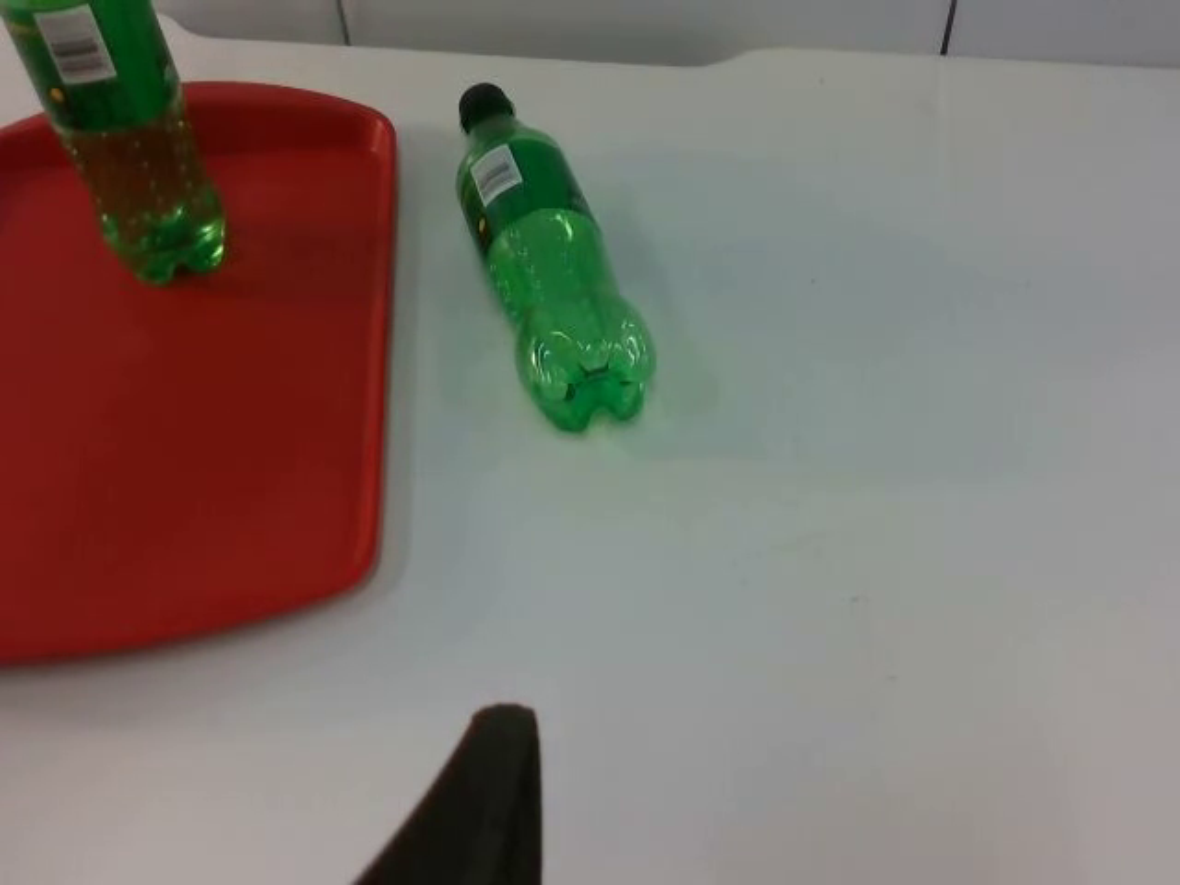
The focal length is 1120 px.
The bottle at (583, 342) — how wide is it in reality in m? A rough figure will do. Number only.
0.06
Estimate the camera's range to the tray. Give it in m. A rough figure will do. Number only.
0.53
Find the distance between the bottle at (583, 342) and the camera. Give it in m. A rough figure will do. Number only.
0.49
